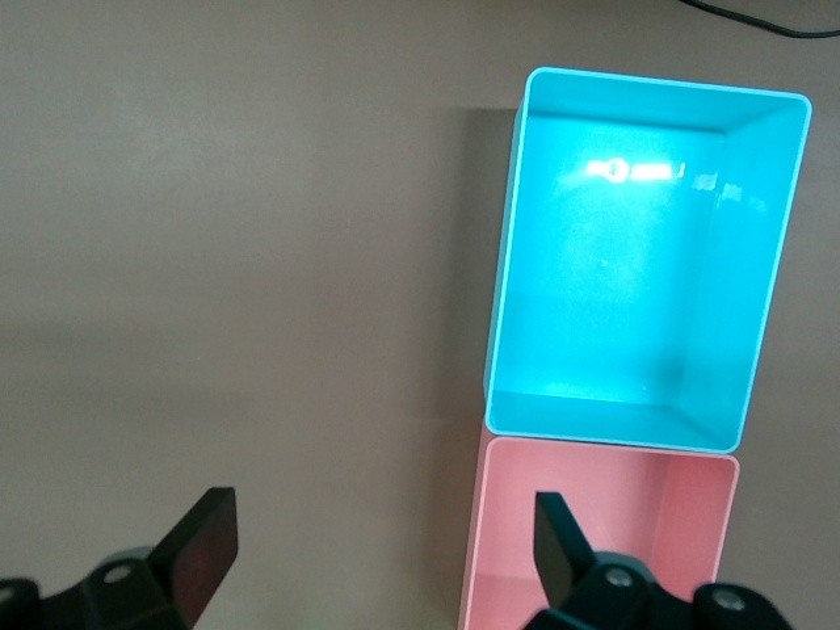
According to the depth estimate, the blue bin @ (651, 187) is 21 inches from the camera.
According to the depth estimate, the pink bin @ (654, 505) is 23 inches from the camera.
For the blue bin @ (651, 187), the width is 10 inches.
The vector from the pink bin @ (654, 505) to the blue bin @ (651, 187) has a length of 14 inches.
